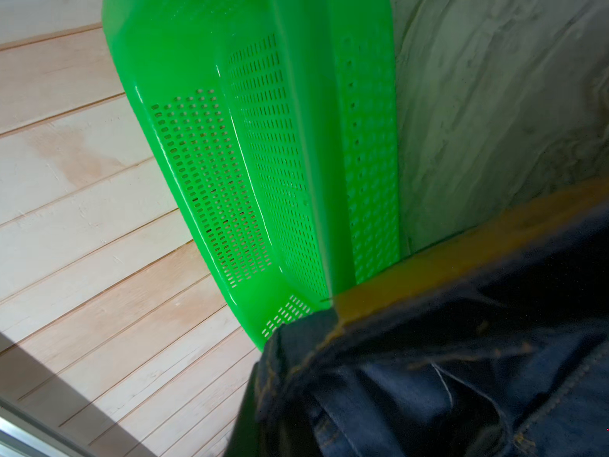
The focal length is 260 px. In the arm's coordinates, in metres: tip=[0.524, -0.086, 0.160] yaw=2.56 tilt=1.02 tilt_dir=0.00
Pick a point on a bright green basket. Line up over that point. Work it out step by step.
Bright green basket: at (260, 87)
Where the gripper would land: (465, 192)
Gap right in the image ≈ -0.177 m
Gap up in the image ≈ -0.015 m (as if seen from straight overhead; perspective puts the point's pixel above the landing spot)
Image right, in the arm's axes = (cos(yaw), sin(yaw)) = (cos(2.56), sin(2.56)) = (-0.836, 0.549)
Image up, in the arm's axes = (-sin(yaw), cos(yaw)) = (-0.549, -0.836)
Move = gap right · image right + gap up · image up = -0.177 · (-0.836, 0.549) + (-0.015) · (-0.549, -0.836) = (0.156, -0.085) m
Target = tip + move = (0.524, -0.086) + (0.156, -0.085) = (0.680, -0.171) m
Length of the move = √(0.156² + (-0.085)²) = 0.178 m
Lined up before the move (within 0.02 m)? 0.178 ≥ 0.02, so no
